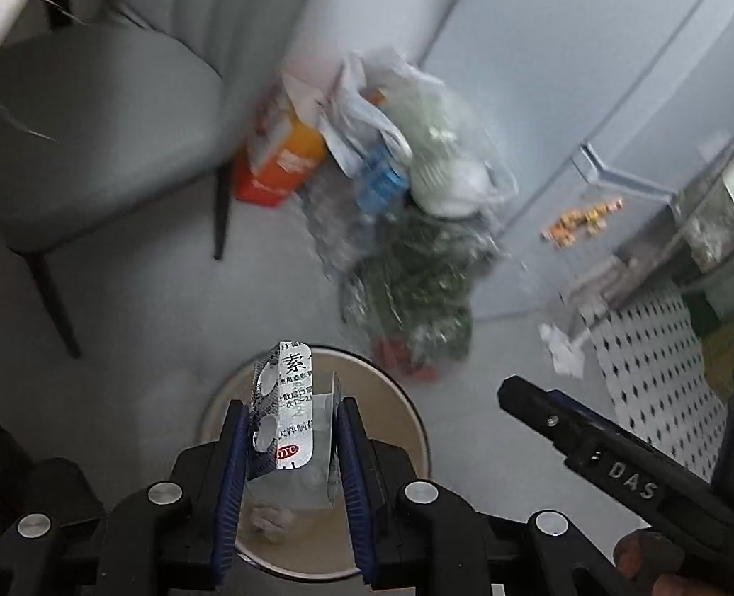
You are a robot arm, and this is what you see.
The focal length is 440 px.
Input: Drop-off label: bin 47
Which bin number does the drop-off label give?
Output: Bin 47
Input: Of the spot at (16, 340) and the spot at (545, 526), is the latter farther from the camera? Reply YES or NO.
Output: NO
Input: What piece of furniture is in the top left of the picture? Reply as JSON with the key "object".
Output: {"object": "chair"}
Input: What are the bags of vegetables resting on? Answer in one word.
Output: Floor
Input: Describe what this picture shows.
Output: A black gripper holds a foil blister pack over a round bin, with a grey chair, bags of vegetables and an orange box on the floor nearby.
